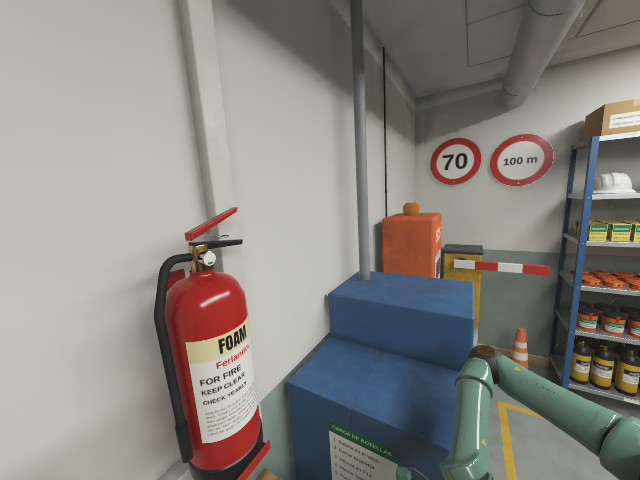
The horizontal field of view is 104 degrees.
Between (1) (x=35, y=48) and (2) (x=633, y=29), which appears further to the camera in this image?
(2) (x=633, y=29)

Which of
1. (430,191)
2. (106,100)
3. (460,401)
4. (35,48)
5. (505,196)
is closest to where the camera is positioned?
(35,48)

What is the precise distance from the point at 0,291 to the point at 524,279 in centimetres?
305.6

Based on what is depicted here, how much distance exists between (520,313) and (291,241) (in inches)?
102.28

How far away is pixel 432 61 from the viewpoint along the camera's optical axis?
5.908ft

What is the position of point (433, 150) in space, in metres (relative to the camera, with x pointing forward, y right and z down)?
(2.500, 1.135, -0.895)

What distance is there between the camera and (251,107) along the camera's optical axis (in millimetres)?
688

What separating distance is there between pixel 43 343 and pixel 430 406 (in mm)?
858

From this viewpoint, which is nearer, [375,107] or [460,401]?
[460,401]

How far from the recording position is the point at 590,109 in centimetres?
190.9

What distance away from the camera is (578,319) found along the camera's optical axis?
1.899 m

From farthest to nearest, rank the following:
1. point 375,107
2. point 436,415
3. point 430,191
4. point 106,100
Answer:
point 430,191
point 375,107
point 436,415
point 106,100

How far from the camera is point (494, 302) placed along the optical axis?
246.4cm

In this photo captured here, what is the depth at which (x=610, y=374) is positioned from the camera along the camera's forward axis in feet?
6.047

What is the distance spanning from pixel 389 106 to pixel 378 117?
0.286m

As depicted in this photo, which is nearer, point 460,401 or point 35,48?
point 35,48

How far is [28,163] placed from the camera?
347mm

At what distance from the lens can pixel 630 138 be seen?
159.8cm

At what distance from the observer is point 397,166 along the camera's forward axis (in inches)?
79.85

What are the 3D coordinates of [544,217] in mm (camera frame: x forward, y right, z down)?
(2158, 1938, -194)

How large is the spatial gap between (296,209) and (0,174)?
2.129 ft

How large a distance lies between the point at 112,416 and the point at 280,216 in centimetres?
58.6

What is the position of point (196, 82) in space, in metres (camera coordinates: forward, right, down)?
(0.517, -0.255, -0.326)
